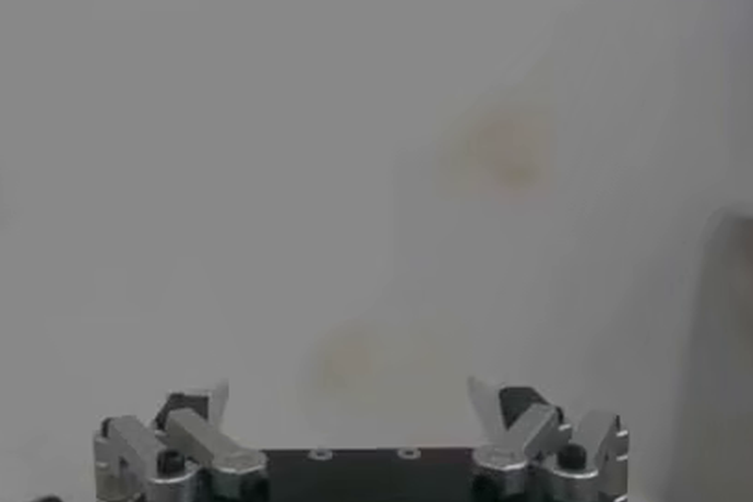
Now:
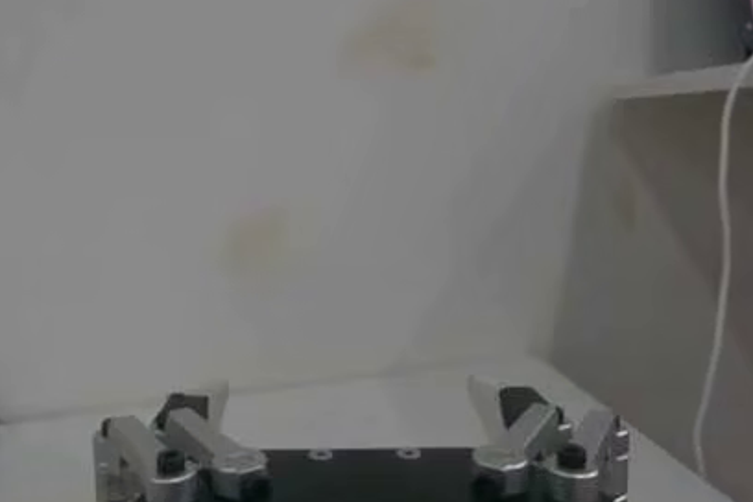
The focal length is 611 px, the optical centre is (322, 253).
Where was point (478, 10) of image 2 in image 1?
[583, 122]
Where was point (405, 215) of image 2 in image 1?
[500, 336]
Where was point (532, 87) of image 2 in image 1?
[643, 203]
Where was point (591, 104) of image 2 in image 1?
[711, 220]
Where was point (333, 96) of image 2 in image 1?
[425, 213]
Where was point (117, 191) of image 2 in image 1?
[203, 305]
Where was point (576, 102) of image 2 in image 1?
[694, 218]
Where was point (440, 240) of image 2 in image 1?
[538, 364]
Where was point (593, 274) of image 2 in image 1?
[714, 406]
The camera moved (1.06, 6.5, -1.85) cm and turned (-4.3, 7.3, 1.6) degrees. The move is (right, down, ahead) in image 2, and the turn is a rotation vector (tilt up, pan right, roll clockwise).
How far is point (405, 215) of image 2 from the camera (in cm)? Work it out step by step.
Same point in image 1: (500, 336)
Lens distortion: small
Corrected for the turn = (500, 336) rotated by (4.3, -7.3, -1.6) degrees = (419, 284)
Disparity in y = 284 - 215 = 69 px
Pixels from centre = 284 - 253 = 31 px
Depth = (focal length * move down - pixels from centre * move ahead) / disparity = (611 * 6.5 - 31 * (-1.85)) / 69 = (3971.5 - (-57.35)) / 69 = 4028.85 / 69 = 58.4 cm
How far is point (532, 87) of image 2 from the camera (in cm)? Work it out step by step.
Same point in image 1: (643, 203)
Lens distortion: small
Corrected for the turn = (643, 203) rotated by (4.3, -7.3, -1.6) degrees = (550, 153)
Disparity in y = 153 - 87 = 66 px
Pixels from centre = 153 - 253 = -100 px
Depth = (focal length * move down - pixels from centre * move ahead) / disparity = (611 * 6.5 - (-100) * (-1.85)) / 66 = (3971.5 - 185) / 66 = 3786.5 / 66 = 57.4 cm
